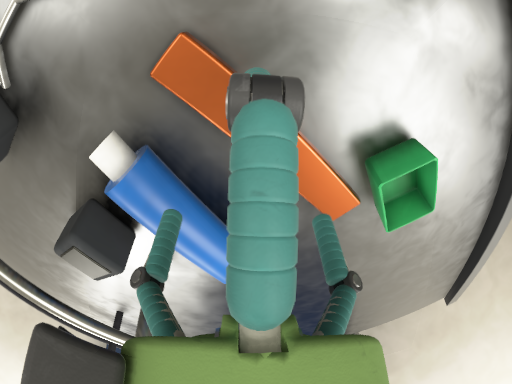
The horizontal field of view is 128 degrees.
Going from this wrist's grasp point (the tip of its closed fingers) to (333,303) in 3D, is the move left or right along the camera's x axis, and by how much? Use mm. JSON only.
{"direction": "right", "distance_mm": 42}

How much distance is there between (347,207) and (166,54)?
0.872 ft

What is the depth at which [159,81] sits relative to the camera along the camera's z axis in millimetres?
172

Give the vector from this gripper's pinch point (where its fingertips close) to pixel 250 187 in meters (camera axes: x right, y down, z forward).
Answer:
(0.002, 0.004, -0.092)

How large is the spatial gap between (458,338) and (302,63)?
3.03 m

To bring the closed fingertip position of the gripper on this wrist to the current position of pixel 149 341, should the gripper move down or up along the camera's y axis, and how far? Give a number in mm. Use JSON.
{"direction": "down", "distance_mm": 36}

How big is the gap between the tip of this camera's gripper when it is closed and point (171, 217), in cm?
5.4

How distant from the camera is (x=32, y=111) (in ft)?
0.60

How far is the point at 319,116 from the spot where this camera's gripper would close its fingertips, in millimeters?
132

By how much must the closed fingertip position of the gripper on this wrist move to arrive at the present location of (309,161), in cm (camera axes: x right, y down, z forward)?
(5.9, -2.7, 10.3)

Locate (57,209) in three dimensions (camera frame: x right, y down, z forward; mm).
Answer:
(-353, 31, 300)

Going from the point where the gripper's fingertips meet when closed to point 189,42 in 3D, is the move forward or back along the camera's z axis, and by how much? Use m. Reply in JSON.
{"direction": "forward", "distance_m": 0.021}

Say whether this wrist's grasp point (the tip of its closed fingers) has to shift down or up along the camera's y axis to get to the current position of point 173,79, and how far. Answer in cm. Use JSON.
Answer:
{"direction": "up", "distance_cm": 9.1}

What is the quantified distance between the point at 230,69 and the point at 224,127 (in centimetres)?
5.5

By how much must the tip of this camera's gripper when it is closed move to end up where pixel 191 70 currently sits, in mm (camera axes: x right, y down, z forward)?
(-50, -96, 37)

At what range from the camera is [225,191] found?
28.2 centimetres

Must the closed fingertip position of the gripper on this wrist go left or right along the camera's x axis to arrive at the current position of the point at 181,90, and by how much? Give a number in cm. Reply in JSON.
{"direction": "left", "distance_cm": 6.1}

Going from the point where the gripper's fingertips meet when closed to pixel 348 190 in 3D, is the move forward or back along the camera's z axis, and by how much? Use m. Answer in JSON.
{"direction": "forward", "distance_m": 0.131}

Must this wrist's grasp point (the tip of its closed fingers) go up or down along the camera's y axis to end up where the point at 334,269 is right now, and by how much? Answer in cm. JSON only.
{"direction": "down", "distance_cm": 4.8}

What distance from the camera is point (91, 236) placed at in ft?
0.83
